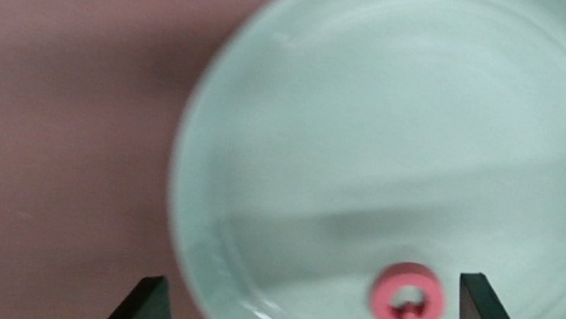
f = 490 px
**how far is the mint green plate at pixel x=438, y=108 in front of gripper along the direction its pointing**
About 4.8 centimetres along the axis.

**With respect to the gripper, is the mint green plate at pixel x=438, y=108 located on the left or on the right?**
Pretty sure it's right.

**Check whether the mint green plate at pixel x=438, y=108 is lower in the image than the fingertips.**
No.

